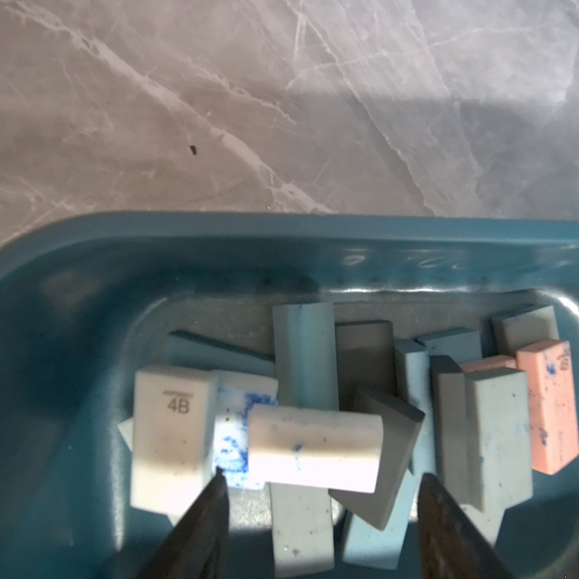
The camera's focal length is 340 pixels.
Across the image, toward the pink eraser at pixel (545, 357), which way does the dark grey eraser at pixel (403, 418) need to go? Left or right?
right

If the robot picked up the white eraser at pixel (314, 448), would it need to carry it left or right to reach the dark grey eraser at pixel (403, 418)?
right

With fingers that open to 1.4 cm, is the white eraser at pixel (314, 448) narrow enough for the gripper to close around it?
no

